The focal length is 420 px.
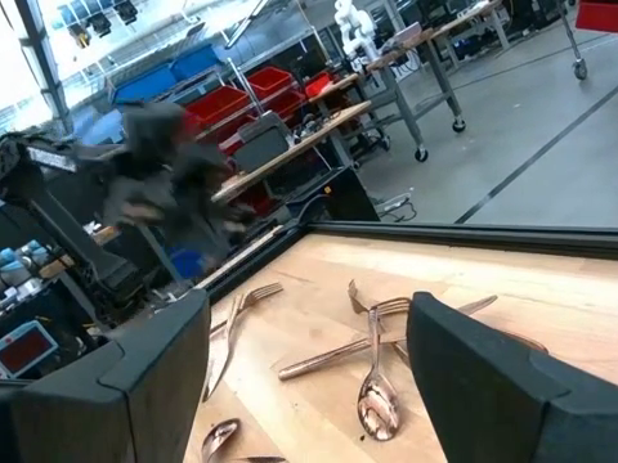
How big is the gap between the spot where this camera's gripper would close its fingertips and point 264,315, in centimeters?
51.6

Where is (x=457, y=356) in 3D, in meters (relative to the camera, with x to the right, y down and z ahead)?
(0.028, 0.024, 0.083)

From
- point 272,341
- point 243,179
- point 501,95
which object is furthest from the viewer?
point 501,95

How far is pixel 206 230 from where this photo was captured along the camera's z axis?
435 millimetres

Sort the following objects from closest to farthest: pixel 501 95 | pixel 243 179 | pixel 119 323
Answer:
pixel 119 323
pixel 243 179
pixel 501 95

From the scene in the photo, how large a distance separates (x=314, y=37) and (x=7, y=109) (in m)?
3.265

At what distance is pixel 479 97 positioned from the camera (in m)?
4.861

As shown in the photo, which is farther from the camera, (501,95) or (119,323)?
(501,95)

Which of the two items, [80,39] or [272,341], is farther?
[80,39]

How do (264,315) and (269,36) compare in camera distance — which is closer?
(264,315)

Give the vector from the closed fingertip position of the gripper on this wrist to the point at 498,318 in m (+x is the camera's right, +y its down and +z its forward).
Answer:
(0.161, 0.055, 0.260)

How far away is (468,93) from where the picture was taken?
5.230m

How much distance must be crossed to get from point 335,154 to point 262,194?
2.397 feet

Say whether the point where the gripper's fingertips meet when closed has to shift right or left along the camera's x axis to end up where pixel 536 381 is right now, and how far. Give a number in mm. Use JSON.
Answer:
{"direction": "right", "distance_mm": 34}

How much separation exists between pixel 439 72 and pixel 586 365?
434.0cm

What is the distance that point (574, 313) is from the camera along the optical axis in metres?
0.335

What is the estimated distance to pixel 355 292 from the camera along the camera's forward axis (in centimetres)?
52.2

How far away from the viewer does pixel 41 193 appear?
0.625 metres

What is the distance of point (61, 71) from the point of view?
3975mm

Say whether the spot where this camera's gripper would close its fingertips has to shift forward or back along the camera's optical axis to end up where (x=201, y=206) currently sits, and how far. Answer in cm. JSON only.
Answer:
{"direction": "forward", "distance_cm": 35.0}

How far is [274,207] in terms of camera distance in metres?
3.591

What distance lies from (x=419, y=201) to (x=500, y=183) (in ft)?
1.936

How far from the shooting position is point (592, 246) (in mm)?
381

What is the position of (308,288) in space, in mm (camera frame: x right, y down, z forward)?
(-2, 84, 615)

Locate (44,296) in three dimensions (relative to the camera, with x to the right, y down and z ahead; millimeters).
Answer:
(-1630, 401, 2407)

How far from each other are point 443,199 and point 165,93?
250.8 cm

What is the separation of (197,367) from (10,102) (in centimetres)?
487.3
